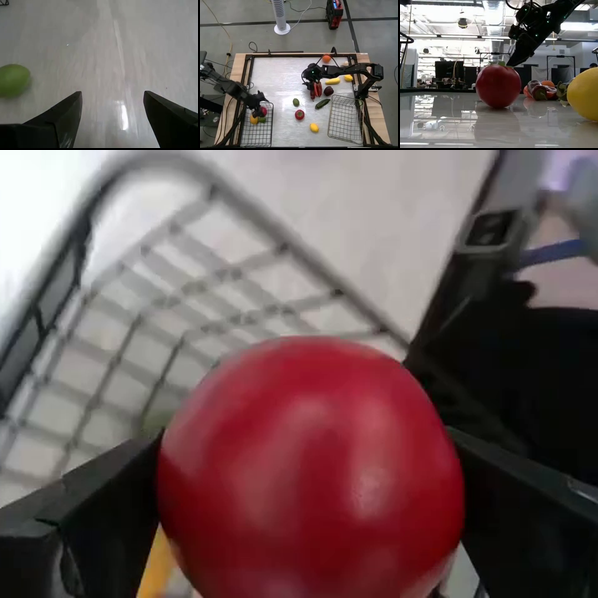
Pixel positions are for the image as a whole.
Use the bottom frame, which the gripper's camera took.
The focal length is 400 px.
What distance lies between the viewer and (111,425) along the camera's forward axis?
0.22m

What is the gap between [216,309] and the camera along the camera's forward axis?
25.5 cm

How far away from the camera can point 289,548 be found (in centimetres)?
6.9

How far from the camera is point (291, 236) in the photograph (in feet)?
0.93

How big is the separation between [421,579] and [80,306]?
20.3 cm

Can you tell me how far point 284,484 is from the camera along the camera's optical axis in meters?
0.07

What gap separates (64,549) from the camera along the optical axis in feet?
0.19

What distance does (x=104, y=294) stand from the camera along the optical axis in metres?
0.21

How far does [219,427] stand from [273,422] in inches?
0.42

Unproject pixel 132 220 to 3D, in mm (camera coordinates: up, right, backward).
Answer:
(85, -91, -214)

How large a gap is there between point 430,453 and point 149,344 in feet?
0.63

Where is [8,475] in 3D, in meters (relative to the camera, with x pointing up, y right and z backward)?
(-0.052, -0.148, -0.192)

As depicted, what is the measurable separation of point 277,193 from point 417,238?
155 mm

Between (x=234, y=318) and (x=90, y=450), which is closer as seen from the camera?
(x=90, y=450)

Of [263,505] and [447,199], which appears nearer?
[263,505]

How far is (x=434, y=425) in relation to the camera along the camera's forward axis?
0.279 feet

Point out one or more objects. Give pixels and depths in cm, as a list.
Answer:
- red apple (312, 466): 7.0 cm

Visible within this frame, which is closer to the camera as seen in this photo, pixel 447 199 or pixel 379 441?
pixel 379 441
